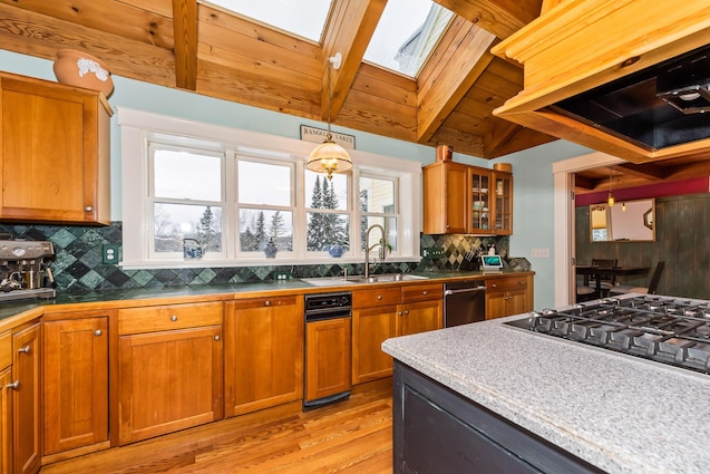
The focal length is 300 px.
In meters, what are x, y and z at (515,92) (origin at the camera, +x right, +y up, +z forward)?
(1.84, 1.66, 3.48)

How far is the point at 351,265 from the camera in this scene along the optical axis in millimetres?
3191

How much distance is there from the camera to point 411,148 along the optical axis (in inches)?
143

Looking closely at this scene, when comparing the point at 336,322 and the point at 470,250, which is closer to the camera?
the point at 336,322

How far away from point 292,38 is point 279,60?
233mm

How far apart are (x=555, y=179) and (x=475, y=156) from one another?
3.29 feet

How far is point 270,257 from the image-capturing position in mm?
2796

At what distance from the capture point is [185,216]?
258 cm

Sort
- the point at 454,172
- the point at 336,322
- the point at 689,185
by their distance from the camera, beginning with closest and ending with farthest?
the point at 336,322 < the point at 454,172 < the point at 689,185

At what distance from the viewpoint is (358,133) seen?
326 cm

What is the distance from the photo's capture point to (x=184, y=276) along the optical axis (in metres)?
2.42

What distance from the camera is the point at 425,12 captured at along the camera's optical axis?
112 inches

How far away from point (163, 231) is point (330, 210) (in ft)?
4.91

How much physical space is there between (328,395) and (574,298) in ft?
9.84

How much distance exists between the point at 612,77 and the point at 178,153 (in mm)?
2842

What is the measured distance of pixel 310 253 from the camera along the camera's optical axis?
302cm

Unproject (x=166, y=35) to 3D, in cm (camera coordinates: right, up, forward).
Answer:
(-143, 153, 230)

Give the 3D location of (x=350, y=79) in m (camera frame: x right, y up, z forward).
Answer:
(-0.04, 1.40, 2.71)

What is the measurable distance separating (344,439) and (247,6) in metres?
3.27

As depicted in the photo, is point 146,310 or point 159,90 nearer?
point 146,310

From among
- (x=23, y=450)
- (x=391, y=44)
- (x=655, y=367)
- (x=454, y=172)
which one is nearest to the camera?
(x=655, y=367)

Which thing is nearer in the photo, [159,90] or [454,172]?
[159,90]

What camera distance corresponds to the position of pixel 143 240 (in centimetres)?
233
